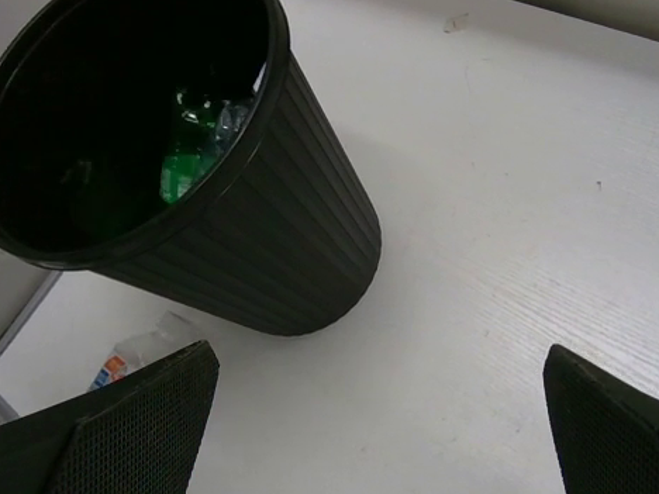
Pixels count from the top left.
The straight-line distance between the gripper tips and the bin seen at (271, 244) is 9.7 in.
